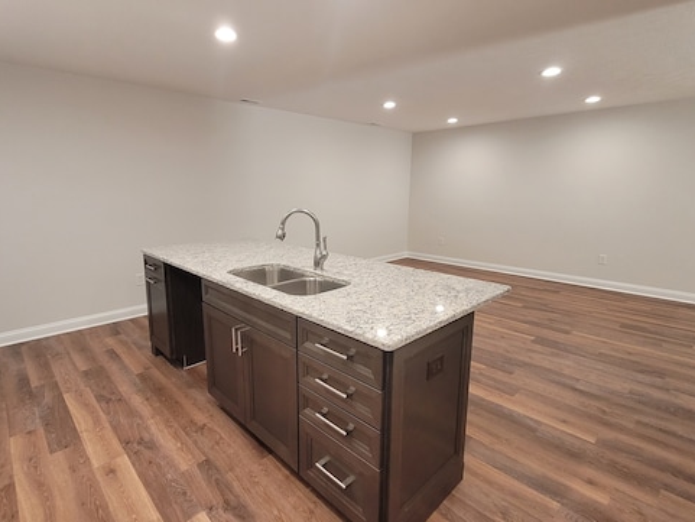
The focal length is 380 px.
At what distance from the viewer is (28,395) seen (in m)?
2.31

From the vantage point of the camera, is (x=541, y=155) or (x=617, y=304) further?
(x=541, y=155)

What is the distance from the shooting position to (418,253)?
7275mm

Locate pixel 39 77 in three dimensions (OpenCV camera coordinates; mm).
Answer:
(-2592, -1542, 2921)

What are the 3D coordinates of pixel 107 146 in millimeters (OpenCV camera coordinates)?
(-2274, -1077, 3350)

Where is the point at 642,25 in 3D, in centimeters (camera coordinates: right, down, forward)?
(176, -142, 248)

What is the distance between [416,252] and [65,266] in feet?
18.4

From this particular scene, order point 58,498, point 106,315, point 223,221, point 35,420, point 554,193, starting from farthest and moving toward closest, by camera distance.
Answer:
point 554,193, point 223,221, point 106,315, point 35,420, point 58,498

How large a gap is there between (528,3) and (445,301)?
1730 millimetres

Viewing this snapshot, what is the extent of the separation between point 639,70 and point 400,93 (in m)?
1.95

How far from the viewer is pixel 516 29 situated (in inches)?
98.3

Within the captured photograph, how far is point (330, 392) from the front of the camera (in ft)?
4.92

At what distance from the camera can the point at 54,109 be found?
3.02 metres

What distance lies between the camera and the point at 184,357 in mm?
2727

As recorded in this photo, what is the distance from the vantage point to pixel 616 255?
5.27 meters

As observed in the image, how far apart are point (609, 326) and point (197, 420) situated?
12.8 ft

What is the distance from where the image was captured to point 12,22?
208cm

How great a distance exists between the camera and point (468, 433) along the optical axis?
2.25m

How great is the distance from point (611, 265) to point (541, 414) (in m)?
3.73

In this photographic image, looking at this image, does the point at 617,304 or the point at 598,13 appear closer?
the point at 598,13

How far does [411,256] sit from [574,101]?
139 inches

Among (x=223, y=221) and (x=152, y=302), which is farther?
(x=223, y=221)

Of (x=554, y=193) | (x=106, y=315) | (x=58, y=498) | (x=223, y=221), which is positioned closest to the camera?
(x=58, y=498)
